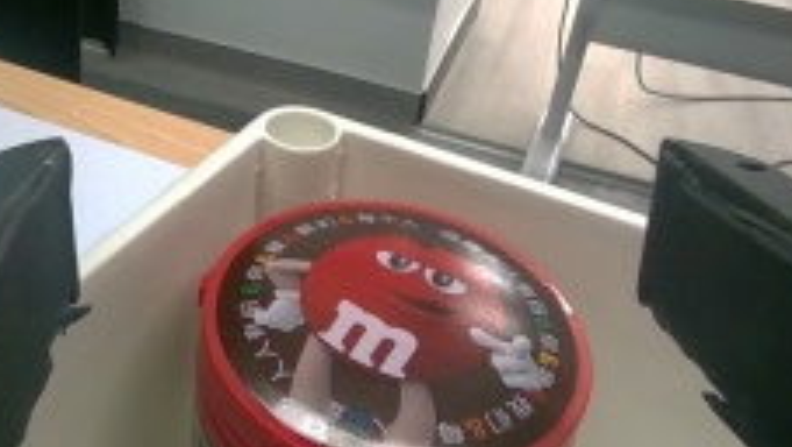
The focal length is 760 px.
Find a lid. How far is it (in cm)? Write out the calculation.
Pixel: (396, 357)
Opposite edges: (204, 287), (573, 425)
Apparent span = √((573 - 204)² + (425 - 287)²) = 394 px
Actual span ≈ 6.1 cm
Depth = focal length × actual span / apparent span = 760 × 6.1 / 394 = 11.8 cm
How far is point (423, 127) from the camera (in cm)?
168.7
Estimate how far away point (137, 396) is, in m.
0.142
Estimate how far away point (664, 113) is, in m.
1.838
